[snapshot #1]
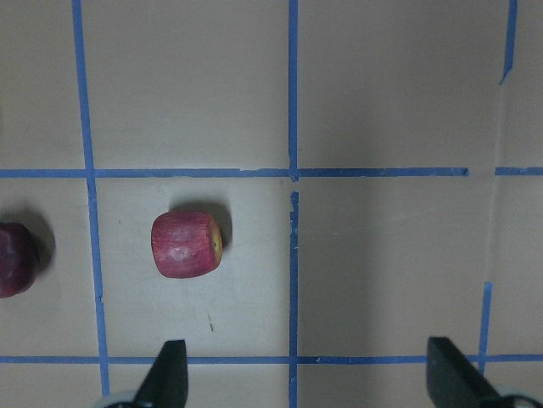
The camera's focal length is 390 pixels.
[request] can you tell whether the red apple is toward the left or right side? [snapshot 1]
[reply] Left
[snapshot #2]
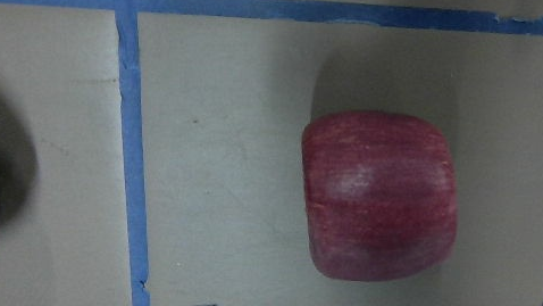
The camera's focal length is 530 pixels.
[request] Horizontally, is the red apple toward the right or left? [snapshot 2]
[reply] Right
